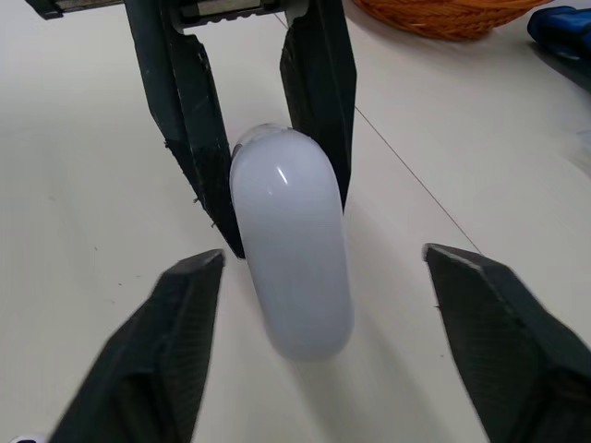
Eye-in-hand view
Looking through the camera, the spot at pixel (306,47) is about 100 mm away.
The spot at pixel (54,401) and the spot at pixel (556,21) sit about 564 mm from each other.
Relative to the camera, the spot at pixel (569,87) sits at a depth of 400 mm.
